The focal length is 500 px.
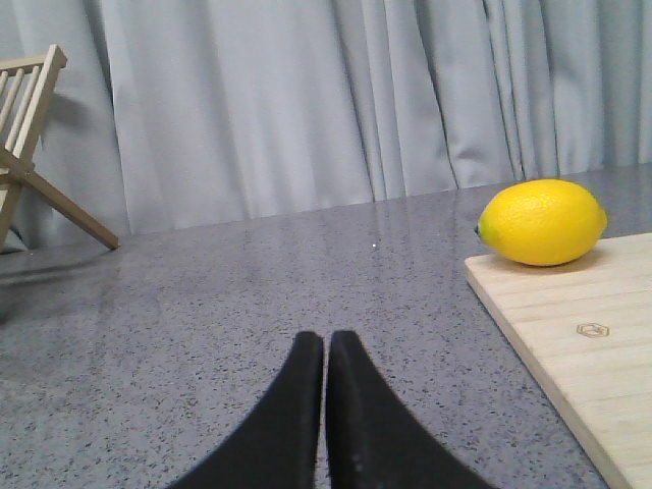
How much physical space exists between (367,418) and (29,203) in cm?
81.3

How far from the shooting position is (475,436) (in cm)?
24.9

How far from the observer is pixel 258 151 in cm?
73.1

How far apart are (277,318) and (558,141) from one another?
526 millimetres

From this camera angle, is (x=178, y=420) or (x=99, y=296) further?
(x=99, y=296)

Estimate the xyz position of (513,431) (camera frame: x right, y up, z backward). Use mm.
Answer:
(92, -101, -248)

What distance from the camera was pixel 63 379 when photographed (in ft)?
1.205

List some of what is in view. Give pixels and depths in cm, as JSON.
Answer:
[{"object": "wooden rack", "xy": [32, 143], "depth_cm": 55.5}]

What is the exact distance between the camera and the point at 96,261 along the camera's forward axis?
0.653 metres

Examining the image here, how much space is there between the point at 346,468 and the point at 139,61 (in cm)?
70.6

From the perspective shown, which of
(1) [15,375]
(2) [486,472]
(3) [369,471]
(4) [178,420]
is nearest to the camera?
(3) [369,471]

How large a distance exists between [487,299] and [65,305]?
0.414 metres

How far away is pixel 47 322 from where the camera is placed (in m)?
0.479

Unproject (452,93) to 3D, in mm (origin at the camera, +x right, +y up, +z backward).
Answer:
(176, 183, -704)

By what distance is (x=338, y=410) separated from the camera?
0.089 metres

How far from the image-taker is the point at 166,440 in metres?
0.282

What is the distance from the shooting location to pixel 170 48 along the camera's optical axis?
67.7cm

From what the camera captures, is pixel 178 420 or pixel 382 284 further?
pixel 382 284
